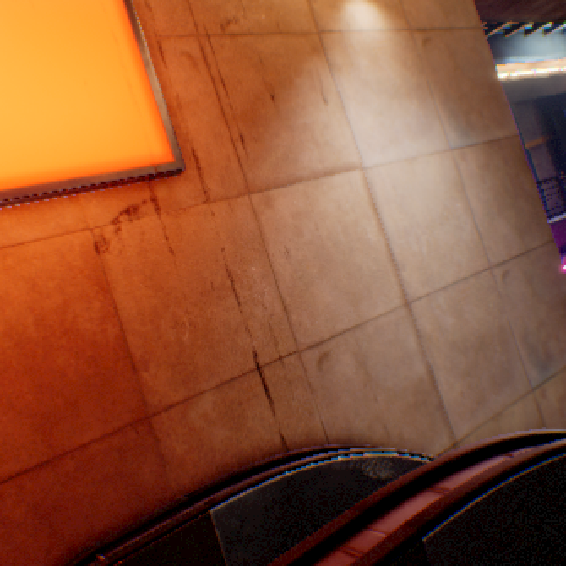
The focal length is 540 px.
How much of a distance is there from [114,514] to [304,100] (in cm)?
410

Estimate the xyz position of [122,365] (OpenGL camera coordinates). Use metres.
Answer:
(-1.21, -0.62, -3.97)

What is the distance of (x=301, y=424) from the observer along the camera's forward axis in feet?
15.7

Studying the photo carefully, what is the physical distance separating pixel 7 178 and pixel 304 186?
271 cm

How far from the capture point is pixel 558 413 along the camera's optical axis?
6.92 m

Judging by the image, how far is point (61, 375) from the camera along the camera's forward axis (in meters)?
3.72

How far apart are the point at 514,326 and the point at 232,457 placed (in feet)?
13.2

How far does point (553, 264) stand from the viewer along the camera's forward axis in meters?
7.42

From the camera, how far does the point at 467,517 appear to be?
2221 millimetres

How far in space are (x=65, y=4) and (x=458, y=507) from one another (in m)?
4.20

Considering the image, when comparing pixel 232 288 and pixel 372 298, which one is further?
pixel 372 298

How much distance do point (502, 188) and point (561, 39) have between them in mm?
26103

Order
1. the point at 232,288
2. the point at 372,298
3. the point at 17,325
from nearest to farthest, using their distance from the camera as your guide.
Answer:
the point at 17,325, the point at 232,288, the point at 372,298

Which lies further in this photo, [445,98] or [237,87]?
[445,98]

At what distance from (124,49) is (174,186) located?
1148 mm

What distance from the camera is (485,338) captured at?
21.0ft

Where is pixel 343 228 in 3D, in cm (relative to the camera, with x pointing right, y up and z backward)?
(59, 54, -544)

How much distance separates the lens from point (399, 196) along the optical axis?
235 inches

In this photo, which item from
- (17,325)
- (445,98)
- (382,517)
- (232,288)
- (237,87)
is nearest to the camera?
(382,517)

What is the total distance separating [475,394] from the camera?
20.1 feet

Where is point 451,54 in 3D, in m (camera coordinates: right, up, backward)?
(2.12, 2.91, -6.97)

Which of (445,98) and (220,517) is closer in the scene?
(220,517)

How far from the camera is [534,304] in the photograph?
7032 millimetres
